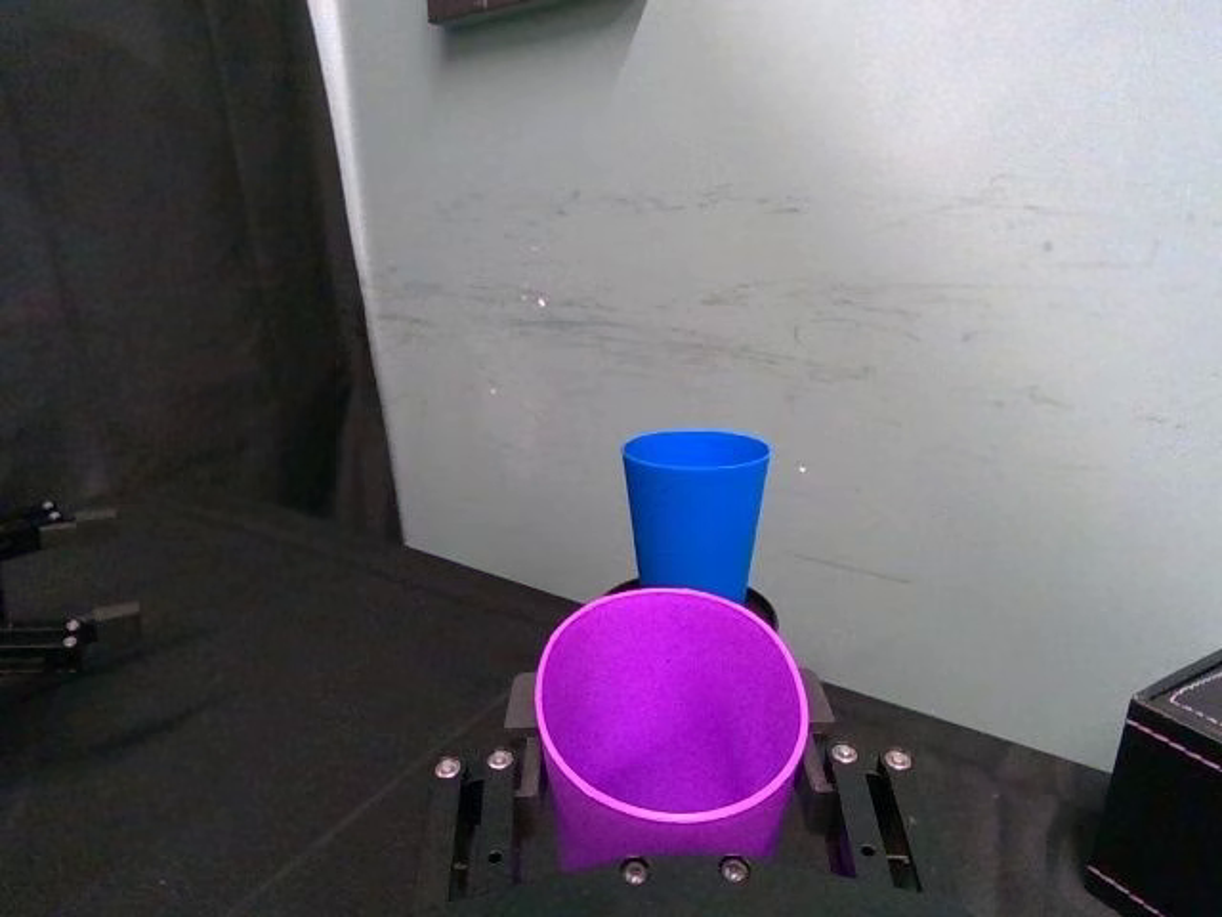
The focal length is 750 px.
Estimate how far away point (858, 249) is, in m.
0.643
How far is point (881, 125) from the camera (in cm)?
60.7
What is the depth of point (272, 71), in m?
0.883
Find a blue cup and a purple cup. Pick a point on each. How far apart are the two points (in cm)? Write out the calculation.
Blue cup: at (694, 478), depth ≈ 29.7 cm
Purple cup: at (669, 692), depth ≈ 17.1 cm
Offset across the image ≈ 5.0 cm
Depth offset = 29.7 − 17.1 = 12.6 cm
Straight-line distance = √(offset across the image² + depth offset²) = √(5.0² + 12.6²) = 13.6 cm
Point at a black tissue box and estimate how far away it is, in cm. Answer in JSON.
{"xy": [1156, 864], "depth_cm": 28.9}
